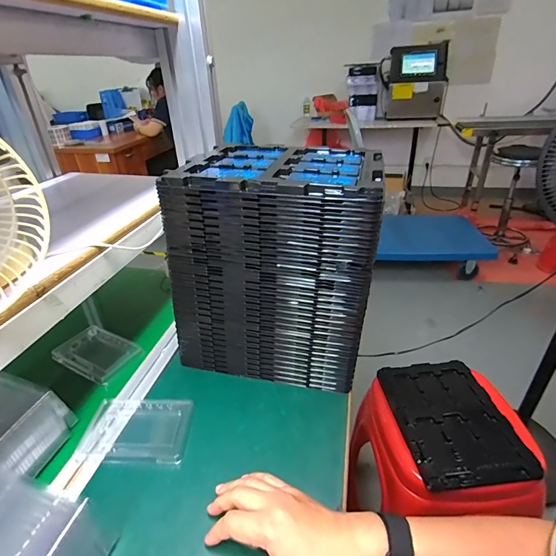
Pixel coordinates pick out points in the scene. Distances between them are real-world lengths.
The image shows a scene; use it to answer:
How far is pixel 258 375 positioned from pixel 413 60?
2.618 meters

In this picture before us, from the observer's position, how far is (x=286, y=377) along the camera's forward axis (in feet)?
1.740

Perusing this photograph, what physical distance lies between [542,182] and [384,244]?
52.72 inches

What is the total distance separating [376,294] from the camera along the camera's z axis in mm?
1851

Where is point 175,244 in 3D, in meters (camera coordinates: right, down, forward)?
(-0.137, -0.046, 0.454)

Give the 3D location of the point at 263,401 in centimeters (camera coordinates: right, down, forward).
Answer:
(-2.1, 17.9, 50.9)

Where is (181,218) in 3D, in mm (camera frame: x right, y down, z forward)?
(-124, -77, 435)

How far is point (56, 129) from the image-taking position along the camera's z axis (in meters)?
2.241

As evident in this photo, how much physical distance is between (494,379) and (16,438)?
2.105 meters

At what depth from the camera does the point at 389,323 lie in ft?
6.008

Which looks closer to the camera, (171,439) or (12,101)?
(171,439)

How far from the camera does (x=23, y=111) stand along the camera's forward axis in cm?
63.6

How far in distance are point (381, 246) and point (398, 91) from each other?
1266mm

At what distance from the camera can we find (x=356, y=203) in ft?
1.221

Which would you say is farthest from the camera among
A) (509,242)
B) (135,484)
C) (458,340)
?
(509,242)

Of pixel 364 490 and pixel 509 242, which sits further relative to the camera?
pixel 509 242

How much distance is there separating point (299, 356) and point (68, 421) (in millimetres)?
321

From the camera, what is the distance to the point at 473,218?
2482 millimetres

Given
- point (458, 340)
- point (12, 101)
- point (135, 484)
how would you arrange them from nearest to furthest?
point (135, 484) < point (12, 101) < point (458, 340)

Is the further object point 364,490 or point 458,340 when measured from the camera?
point 458,340

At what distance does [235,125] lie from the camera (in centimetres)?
236.0

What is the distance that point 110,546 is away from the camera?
354 millimetres

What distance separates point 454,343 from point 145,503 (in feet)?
6.208
